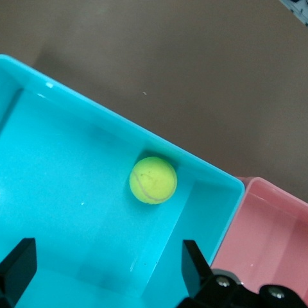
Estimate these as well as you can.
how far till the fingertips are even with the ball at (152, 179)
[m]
0.16 meters
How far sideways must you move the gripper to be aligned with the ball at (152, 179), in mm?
right 44 millimeters
